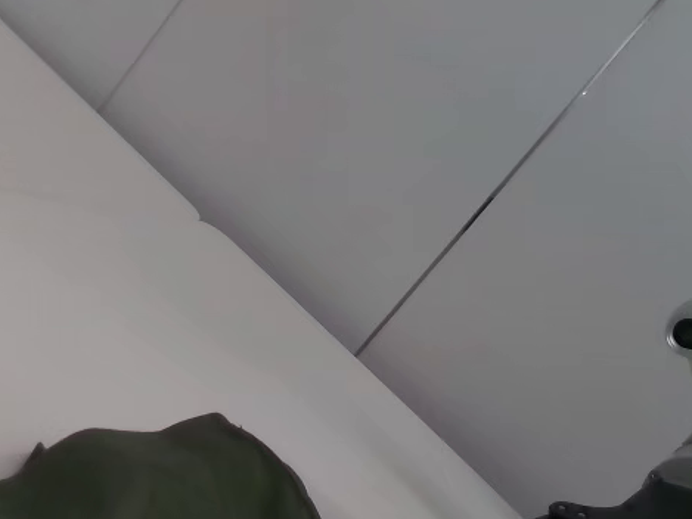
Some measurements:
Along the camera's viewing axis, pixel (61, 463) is 37.0 centimeters out.
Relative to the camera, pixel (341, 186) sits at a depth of 95.2 centimeters.
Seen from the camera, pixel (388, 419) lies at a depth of 79.1 centimeters.
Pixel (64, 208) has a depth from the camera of 68.2 centimeters.
